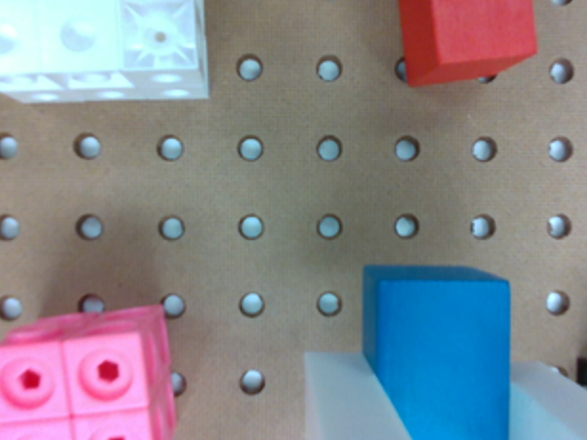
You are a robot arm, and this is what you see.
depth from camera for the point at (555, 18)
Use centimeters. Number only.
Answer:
18.7
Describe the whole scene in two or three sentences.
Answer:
A brown board with rows of round holes is seen from above. A blue block sits between two pale gripper fingers at the bottom right, and a red block is at the top right. Pink cubes joined together are at the lower left, and white ones are at the upper left.
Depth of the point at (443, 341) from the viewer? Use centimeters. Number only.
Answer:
12.4
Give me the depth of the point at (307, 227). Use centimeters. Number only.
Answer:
18.4
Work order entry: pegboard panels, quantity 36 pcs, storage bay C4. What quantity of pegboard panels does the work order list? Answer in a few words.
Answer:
36 pcs
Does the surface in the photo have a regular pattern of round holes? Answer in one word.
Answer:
Yes
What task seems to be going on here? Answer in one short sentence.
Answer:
A gripper seems to be picking up or placing a blue block.
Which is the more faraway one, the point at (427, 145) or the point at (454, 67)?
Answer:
point at (427, 145)
